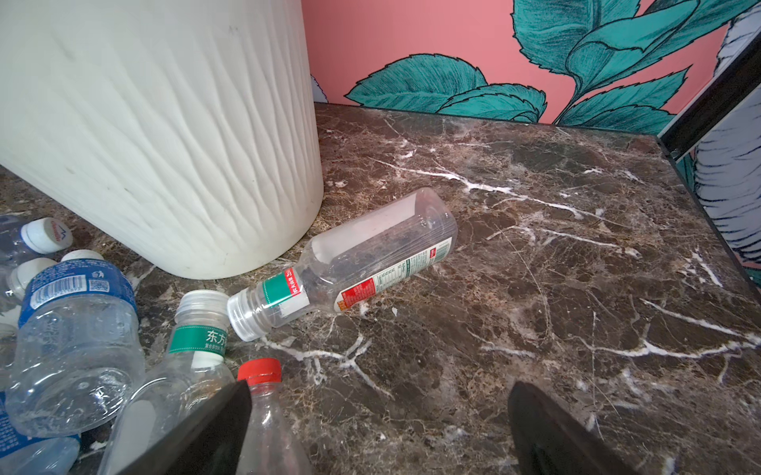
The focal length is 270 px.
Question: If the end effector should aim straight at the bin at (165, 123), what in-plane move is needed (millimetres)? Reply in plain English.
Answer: To center the bin at (165, 123) on the tool axis, the gripper moves 114 mm left and 78 mm up.

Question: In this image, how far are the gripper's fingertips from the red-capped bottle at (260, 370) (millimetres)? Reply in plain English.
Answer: The Euclidean distance from the gripper fingertips to the red-capped bottle at (260, 370) is 131 mm.

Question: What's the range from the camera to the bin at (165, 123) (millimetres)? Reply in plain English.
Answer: Relative to the camera, the bin at (165, 123) sits at a depth of 146 mm.

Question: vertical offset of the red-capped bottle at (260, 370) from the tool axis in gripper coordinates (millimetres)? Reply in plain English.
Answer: For the arm to point straight at the red-capped bottle at (260, 370), its up/down shift in the gripper frame is 73 mm down.

